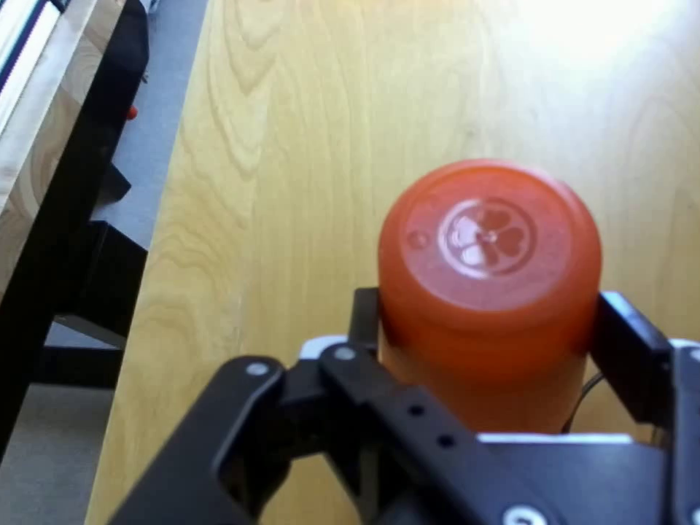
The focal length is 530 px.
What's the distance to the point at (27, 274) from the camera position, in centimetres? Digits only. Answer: 45.5
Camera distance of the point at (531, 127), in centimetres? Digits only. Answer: 29.6
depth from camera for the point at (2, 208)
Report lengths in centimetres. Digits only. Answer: 43.0
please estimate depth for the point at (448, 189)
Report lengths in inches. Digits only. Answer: 5.6
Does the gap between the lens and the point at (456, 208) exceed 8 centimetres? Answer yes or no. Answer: yes
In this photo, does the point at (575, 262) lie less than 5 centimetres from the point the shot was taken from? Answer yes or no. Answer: no
